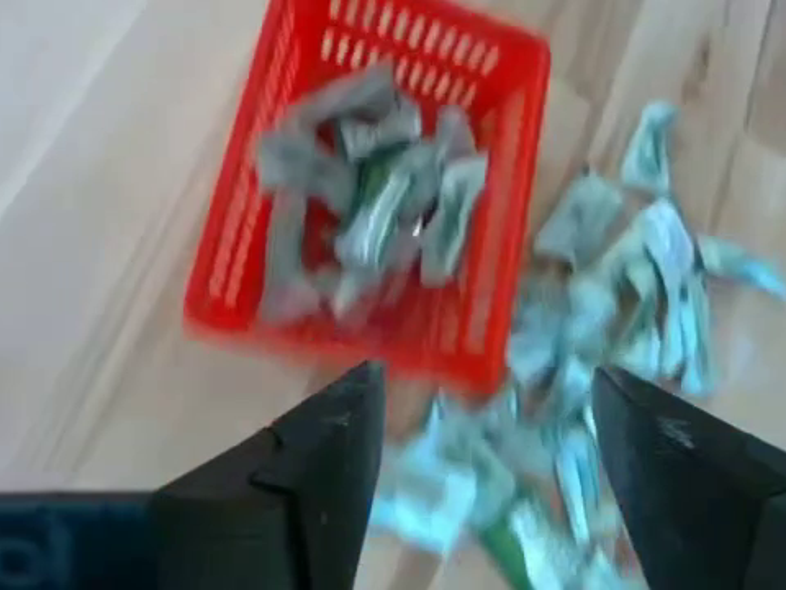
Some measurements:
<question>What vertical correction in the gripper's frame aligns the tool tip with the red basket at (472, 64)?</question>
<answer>Up by 7.4 cm.</answer>
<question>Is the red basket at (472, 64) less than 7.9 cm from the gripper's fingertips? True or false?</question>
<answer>False.</answer>
